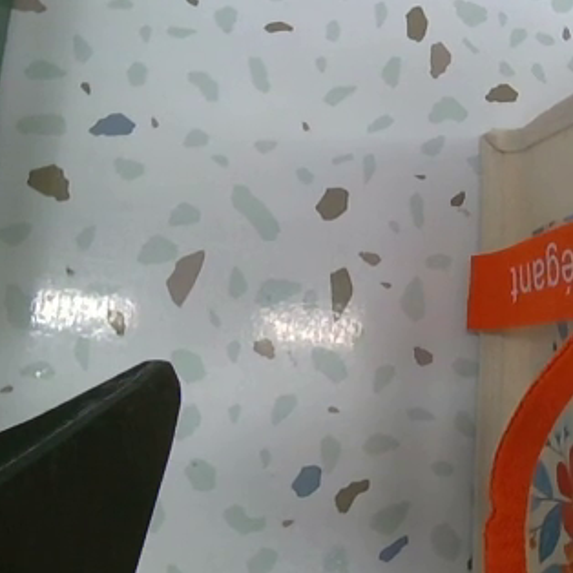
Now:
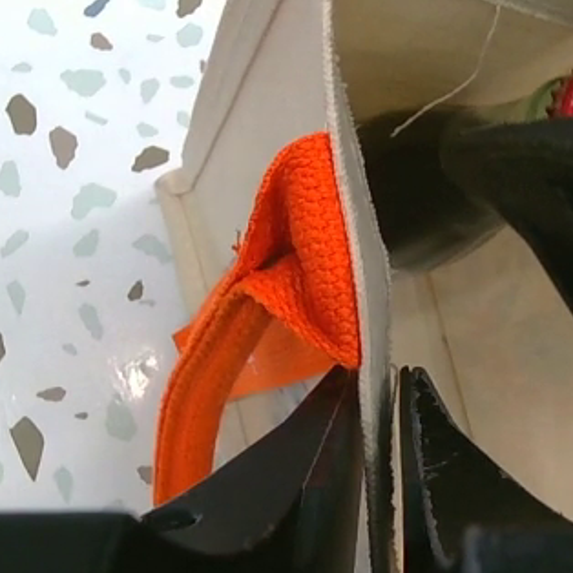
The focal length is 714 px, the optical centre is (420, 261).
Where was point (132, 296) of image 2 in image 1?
[454, 202]
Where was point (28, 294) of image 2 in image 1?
[377, 169]
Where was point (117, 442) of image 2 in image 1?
[406, 319]
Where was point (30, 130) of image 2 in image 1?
[418, 38]
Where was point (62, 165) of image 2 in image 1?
[434, 74]
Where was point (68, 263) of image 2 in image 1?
[414, 156]
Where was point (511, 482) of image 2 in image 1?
on the gripper
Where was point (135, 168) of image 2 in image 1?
[488, 98]
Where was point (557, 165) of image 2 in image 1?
out of view
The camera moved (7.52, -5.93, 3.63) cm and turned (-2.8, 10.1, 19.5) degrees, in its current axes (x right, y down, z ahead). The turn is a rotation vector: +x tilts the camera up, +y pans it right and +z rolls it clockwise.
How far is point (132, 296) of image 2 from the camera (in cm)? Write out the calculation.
Same point in image 1: (454, 202)
Lens distortion: small
Without the rotation = (454, 202) rotated by (2.8, -10.1, -19.5) degrees = (302, 180)
Parallax in x = 302 - 132 = 170 px
Pixels from centre = 302 - 420 = -118 px
Depth = (focal length * move right - pixels from centre * move ahead) / parallax = (714 * 7.52 - (-118) * 3.63) / 170 = (5369.28 - (-428.34)) / 170 = 5797.62 / 170 = 34.1 cm
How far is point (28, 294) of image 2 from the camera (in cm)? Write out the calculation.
Same point in image 1: (377, 169)
Lens distortion: small
Without the rotation = (377, 169) rotated by (2.8, -10.1, -19.5) degrees = (214, 173)
Parallax in x = 214 - 28 = 186 px
Pixels from centre = 214 - 420 = -206 px
Depth = (focal length * move right - pixels from centre * move ahead) / parallax = (714 * 7.52 - (-206) * 3.63) / 186 = (5369.28 - (-747.78)) / 186 = 6117.06 / 186 = 32.9 cm
